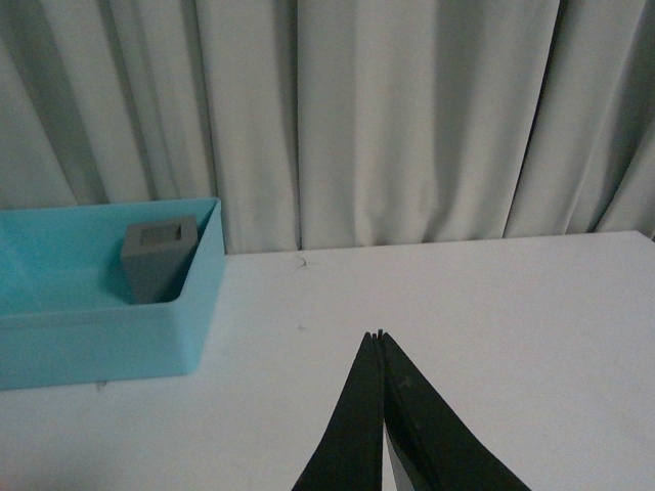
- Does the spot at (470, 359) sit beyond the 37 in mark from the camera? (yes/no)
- No
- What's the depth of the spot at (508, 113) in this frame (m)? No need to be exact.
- 0.54 m
